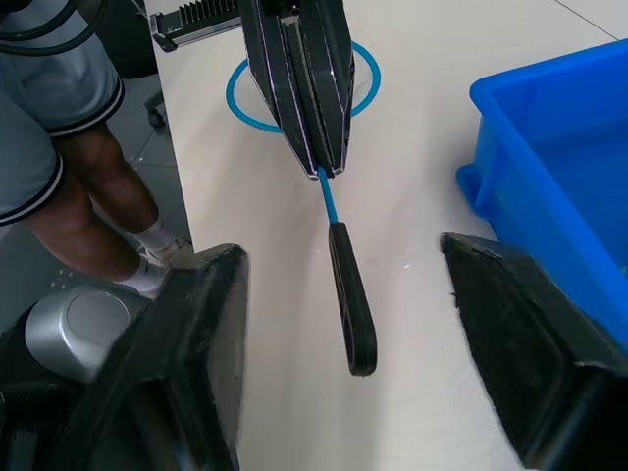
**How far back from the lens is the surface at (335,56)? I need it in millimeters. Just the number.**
123

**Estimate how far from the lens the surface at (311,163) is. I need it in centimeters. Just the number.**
12.4

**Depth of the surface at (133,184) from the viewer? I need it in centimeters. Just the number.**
85.6

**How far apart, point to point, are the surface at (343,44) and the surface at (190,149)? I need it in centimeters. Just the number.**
27.4

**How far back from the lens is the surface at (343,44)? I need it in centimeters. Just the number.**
12.5

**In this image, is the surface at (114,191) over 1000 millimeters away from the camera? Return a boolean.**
False

